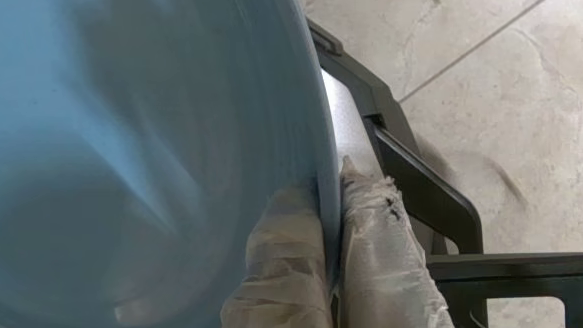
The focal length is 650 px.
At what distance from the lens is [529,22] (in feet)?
2.025

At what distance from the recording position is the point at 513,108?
64.4 cm

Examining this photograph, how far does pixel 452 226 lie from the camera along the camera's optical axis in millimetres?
477

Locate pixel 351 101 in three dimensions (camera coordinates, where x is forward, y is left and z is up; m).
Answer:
(0.462, -0.042, 0.043)

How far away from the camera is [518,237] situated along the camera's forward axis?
2.241 feet

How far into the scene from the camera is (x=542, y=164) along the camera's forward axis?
654 mm

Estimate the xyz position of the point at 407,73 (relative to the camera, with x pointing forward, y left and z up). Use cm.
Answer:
(65.8, -11.5, 8.9)

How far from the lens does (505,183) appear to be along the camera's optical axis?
668 millimetres

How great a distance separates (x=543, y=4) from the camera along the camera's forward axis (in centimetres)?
61.0

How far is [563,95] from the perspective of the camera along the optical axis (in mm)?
630

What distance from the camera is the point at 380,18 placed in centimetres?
64.8
